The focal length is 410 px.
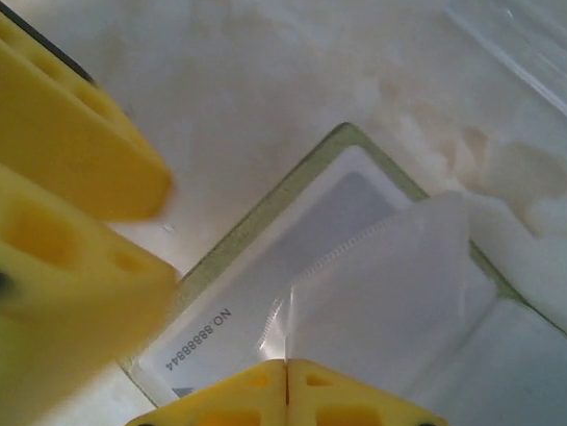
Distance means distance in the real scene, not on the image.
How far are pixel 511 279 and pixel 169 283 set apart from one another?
0.12 metres

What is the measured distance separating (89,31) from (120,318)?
185 mm

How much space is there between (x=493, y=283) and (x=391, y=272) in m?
0.03

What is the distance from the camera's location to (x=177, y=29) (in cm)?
18.7

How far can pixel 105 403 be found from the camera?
152 millimetres

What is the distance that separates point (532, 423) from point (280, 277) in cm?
9.0

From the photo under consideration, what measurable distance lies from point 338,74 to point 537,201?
0.09 metres

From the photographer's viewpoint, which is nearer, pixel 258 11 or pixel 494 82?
pixel 494 82

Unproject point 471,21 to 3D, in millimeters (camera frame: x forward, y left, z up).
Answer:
(160, -73, 74)

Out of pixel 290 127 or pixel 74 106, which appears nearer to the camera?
pixel 74 106

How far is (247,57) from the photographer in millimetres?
176

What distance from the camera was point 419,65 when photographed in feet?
0.52

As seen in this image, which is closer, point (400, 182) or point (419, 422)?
point (419, 422)

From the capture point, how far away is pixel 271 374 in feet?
0.27

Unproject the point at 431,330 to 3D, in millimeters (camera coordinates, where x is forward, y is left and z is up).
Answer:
(132, -48, -38)

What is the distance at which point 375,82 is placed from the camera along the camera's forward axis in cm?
16.2

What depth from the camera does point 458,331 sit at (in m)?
0.13

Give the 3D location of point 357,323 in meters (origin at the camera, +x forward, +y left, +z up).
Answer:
(0.135, -0.025, -0.037)

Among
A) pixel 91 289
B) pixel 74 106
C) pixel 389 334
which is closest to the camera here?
pixel 91 289

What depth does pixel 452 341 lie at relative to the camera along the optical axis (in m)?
0.13

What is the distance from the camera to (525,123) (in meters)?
0.15

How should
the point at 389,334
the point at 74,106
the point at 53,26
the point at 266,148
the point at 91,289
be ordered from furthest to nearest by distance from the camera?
the point at 53,26
the point at 266,148
the point at 389,334
the point at 74,106
the point at 91,289

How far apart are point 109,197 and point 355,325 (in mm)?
86
